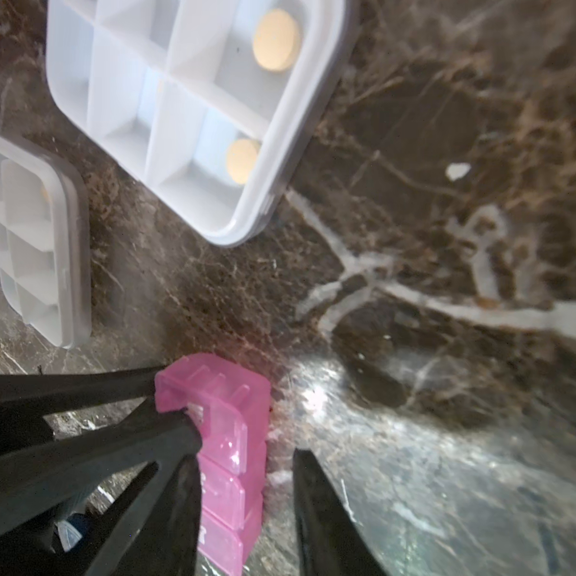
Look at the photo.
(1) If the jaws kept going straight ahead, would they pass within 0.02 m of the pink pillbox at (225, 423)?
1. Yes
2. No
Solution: 1.
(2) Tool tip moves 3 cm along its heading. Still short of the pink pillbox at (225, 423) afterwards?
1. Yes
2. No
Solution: 2.
